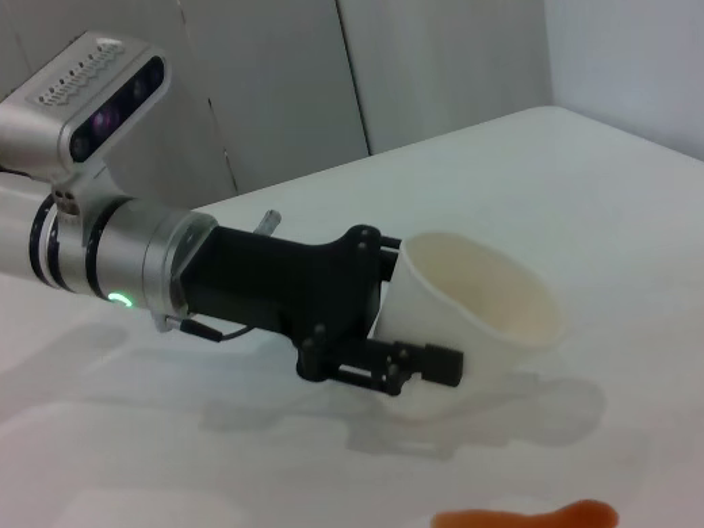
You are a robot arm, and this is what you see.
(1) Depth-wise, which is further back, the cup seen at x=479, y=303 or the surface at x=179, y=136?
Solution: The surface at x=179, y=136
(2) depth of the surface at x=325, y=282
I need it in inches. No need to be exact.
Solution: Around 15 inches
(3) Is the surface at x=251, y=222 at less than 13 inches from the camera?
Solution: No
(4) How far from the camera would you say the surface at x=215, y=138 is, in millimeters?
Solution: Around 1629 millimeters
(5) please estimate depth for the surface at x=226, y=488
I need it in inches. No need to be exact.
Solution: Around 17 inches
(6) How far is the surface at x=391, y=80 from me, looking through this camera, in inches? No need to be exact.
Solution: Around 56 inches
